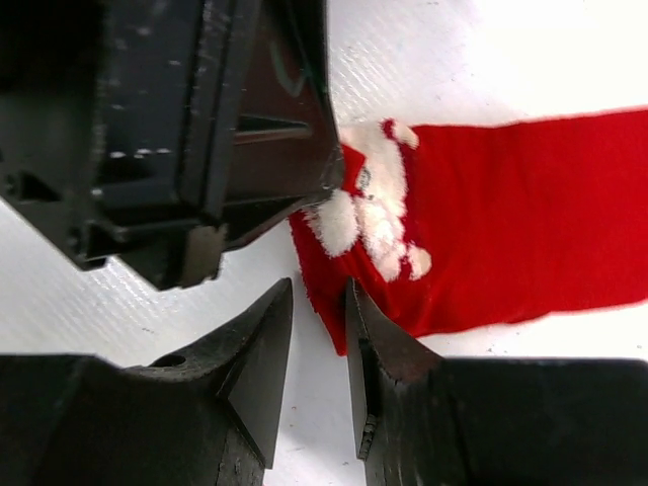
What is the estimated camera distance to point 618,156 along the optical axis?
161 mm

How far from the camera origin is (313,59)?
9.9 cm

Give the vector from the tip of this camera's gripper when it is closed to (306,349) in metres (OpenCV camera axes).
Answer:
(-0.005, 0.026, 0.013)

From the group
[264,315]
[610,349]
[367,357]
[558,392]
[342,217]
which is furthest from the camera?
[610,349]

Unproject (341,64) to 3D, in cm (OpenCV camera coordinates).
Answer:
(0.4, -6.9, 15.5)

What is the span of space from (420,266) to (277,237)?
0.057 m

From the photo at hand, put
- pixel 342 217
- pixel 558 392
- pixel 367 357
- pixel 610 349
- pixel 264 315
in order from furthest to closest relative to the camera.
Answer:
pixel 610 349, pixel 342 217, pixel 264 315, pixel 367 357, pixel 558 392

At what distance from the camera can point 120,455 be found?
0.129 feet

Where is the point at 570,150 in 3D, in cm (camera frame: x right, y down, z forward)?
(9.6, -3.7, 16.0)

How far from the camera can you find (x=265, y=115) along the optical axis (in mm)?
95

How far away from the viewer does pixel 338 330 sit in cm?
15.6

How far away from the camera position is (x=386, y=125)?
0.153 m

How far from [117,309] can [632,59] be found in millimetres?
233

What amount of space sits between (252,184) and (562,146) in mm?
130

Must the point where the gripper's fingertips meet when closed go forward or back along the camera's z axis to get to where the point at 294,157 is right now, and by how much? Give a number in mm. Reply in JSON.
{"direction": "back", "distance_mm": 39}

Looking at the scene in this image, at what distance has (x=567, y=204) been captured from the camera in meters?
0.159

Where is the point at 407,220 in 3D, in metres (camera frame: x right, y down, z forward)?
(0.028, -0.008, 0.150)

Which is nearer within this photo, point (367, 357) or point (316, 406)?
point (367, 357)

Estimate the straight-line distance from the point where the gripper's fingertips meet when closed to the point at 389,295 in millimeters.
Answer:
27

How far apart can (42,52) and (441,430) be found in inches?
2.32

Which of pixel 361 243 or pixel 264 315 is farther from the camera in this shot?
pixel 361 243

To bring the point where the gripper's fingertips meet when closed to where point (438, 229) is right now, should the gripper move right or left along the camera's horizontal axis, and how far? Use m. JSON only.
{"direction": "right", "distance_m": 0.046}

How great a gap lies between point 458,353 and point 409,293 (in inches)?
1.57

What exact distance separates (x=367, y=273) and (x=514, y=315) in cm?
6.5

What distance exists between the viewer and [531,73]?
0.161m

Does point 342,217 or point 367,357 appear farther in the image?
point 342,217

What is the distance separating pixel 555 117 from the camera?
0.161m
